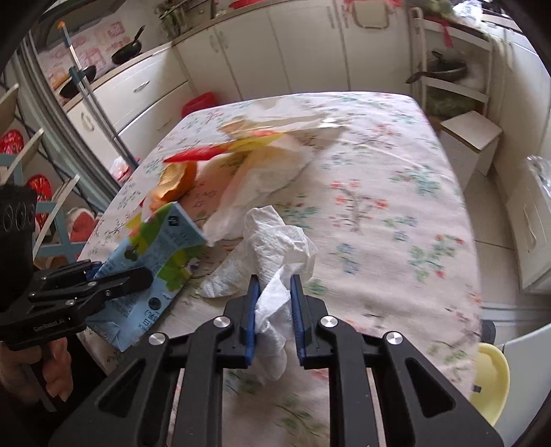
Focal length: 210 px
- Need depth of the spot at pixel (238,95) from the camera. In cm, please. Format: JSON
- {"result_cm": 122.0}
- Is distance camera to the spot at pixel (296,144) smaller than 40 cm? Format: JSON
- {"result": true}
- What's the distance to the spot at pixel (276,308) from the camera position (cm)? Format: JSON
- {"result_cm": 9.3}
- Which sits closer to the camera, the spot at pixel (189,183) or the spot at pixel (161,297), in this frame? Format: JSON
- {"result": "spot at pixel (161,297)"}
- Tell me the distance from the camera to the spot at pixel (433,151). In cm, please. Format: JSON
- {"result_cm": 17.8}
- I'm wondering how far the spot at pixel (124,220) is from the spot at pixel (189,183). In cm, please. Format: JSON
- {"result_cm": 12.9}
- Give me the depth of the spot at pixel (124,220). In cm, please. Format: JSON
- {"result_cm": 25.4}
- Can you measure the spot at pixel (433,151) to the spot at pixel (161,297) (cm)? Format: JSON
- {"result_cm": 30.7}
